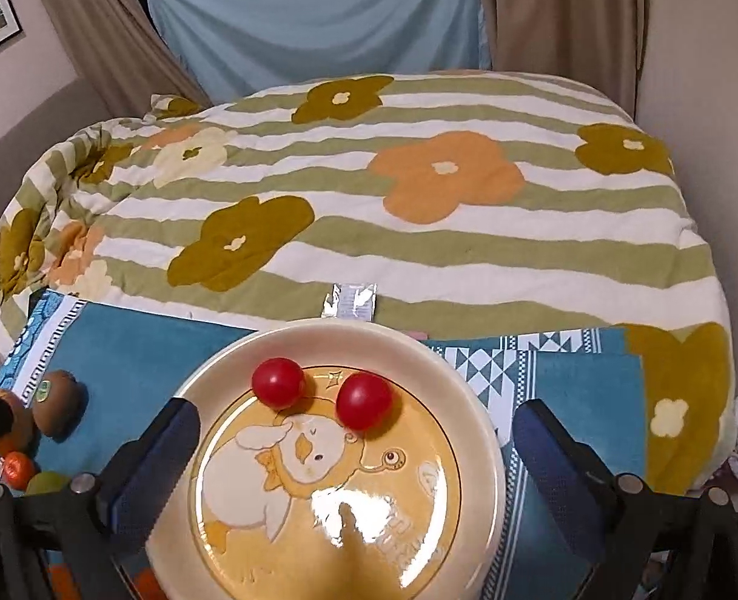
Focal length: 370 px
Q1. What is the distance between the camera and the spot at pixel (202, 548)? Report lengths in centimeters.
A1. 16.9

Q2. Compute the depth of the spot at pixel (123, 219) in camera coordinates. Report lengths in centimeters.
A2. 83.9

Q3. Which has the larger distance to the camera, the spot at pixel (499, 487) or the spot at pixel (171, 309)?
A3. spot at pixel (171, 309)

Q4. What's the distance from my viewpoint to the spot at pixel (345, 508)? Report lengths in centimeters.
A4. 18.0

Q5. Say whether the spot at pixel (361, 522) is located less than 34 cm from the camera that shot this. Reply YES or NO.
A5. YES

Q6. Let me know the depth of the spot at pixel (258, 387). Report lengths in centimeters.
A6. 21.1

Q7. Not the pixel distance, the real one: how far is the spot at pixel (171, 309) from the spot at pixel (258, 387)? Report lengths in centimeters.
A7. 45.8

